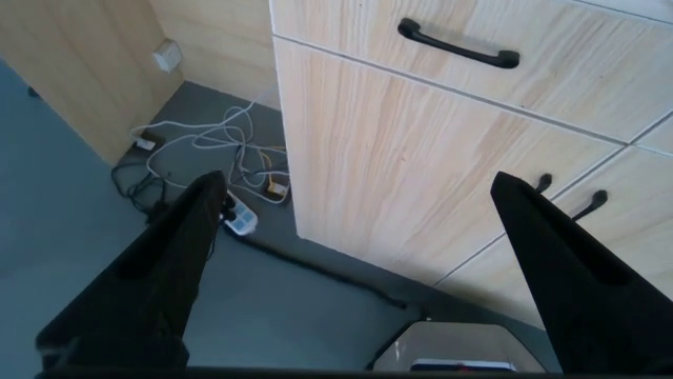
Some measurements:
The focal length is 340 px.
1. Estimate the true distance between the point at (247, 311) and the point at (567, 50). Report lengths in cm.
92 centimetres
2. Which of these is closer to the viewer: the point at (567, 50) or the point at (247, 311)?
the point at (567, 50)
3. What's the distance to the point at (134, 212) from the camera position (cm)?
108 centimetres
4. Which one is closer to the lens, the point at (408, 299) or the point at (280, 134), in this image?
the point at (408, 299)
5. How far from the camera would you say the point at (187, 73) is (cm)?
126 centimetres
